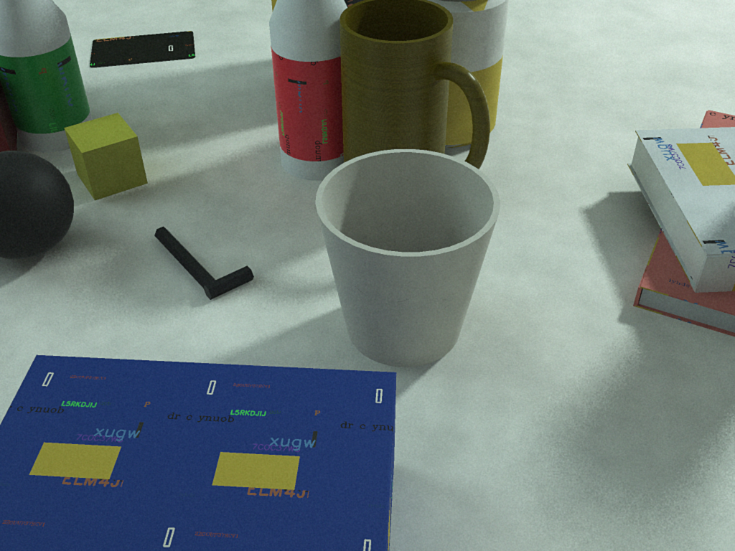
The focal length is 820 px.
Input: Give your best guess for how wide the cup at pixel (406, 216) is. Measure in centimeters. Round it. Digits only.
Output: 8
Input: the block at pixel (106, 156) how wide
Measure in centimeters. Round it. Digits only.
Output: 5
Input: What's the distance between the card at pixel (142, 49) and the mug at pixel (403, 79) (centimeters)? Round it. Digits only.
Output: 33
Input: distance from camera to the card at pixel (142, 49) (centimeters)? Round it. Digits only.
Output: 70
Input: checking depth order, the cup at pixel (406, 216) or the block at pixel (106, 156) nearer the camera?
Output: cup
